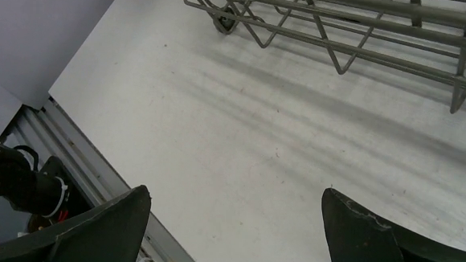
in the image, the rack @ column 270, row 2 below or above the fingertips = above
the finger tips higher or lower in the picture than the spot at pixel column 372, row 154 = lower
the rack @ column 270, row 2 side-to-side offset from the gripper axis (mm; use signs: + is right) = 23
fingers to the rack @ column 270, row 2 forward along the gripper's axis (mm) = 182
